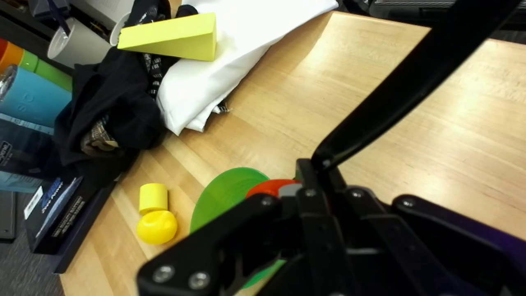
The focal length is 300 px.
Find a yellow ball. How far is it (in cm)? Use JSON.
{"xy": [157, 227], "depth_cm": 38.2}
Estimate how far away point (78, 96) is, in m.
0.486
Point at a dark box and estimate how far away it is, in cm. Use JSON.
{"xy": [53, 217], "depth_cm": 50.3}
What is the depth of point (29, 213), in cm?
55.8
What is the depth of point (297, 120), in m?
0.362
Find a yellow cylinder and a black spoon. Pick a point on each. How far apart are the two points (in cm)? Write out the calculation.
Yellow cylinder: at (153, 198), depth ≈ 41.4 cm
Black spoon: at (369, 109), depth ≈ 11.3 cm
Difference across the image ≈ 20.8 cm
Depth difference = 41.4 − 11.3 = 30.1 cm
Total distance = √(difference across the image² + depth difference²) = √(20.8² + 30.1²) = 36.6 cm
